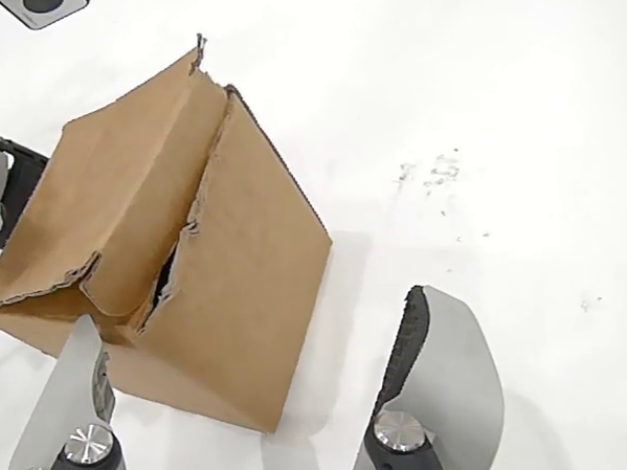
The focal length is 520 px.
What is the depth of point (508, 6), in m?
0.225
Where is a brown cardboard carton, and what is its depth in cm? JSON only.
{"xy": [168, 224], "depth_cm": 13.4}
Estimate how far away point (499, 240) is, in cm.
17.8
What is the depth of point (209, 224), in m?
0.142
